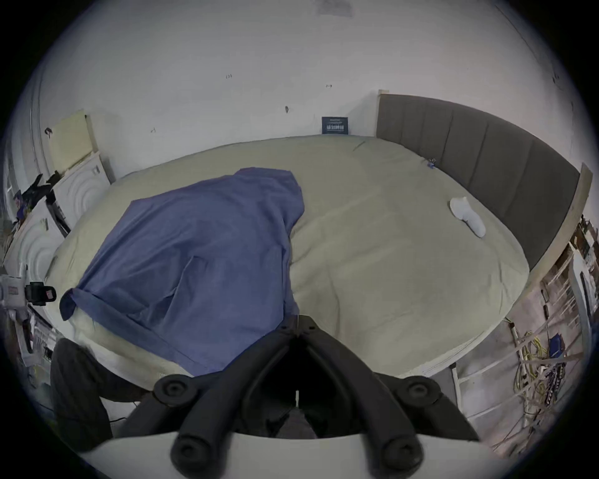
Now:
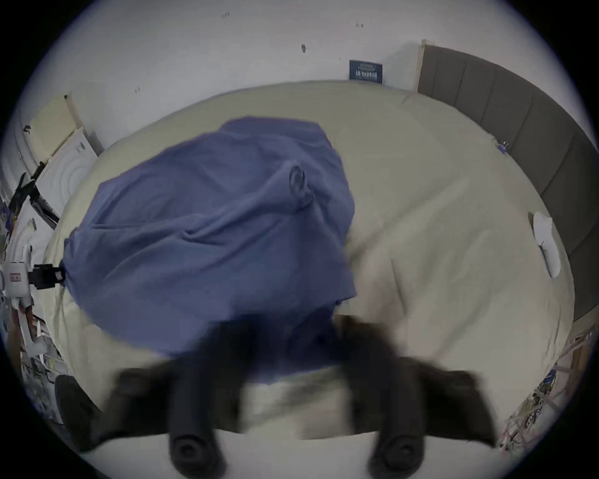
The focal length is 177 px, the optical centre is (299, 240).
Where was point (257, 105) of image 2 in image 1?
[255, 158]
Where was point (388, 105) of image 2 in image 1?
[342, 154]
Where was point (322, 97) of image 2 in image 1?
[298, 152]
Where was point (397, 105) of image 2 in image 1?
[350, 152]
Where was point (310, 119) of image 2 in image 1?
[289, 168]
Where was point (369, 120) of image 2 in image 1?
[325, 166]
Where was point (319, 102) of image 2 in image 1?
[296, 156]
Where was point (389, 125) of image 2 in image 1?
[337, 167]
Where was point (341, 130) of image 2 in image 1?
[306, 174]
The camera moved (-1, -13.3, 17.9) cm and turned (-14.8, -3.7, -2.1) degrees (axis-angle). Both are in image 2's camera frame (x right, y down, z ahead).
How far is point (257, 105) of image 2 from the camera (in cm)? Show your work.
Same point in image 1: (255, 158)
Lens distortion: too large to triangulate
Estimated depth ≈ 39.9 cm
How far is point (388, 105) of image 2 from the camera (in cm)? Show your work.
Same point in image 1: (342, 154)
Lens distortion: too large to triangulate
Estimated depth ≈ 34.6 cm
